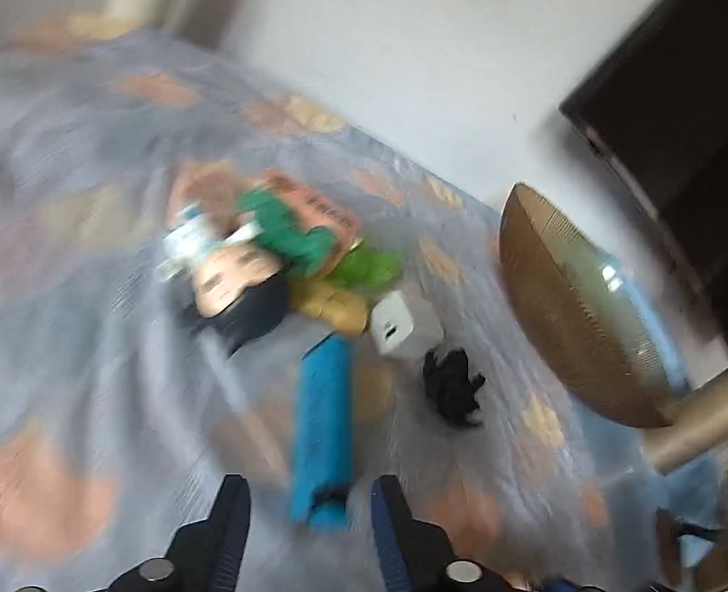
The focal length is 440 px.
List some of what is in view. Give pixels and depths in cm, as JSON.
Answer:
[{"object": "blue oblong case", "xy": [323, 427], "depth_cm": 15.6}, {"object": "ribbed golden bowl", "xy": [569, 312], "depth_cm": 28.0}]

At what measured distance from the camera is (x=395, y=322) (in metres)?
0.222

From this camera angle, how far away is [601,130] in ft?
1.159

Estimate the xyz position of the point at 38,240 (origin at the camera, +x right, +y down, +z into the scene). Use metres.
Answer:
(-0.140, -0.031, 0.154)

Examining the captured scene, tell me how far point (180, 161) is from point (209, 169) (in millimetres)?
20

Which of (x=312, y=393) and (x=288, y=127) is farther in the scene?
(x=288, y=127)

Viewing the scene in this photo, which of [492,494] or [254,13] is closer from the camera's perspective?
[492,494]

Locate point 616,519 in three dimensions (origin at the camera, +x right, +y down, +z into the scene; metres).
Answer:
(0.219, 0.171, 0.288)

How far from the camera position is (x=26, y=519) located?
9.1 cm

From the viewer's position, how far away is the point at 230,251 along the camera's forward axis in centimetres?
17.0

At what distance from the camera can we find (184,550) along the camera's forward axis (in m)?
0.073

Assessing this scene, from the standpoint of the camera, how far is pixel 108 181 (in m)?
0.198

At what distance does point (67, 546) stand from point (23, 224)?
0.464 ft

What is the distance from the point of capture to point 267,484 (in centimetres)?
14.9

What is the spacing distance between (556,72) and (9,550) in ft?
1.836

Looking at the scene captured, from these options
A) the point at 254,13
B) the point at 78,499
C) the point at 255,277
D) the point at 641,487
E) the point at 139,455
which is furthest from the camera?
the point at 641,487

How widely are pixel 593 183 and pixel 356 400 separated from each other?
19.77 inches

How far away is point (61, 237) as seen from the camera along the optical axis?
0.534 ft
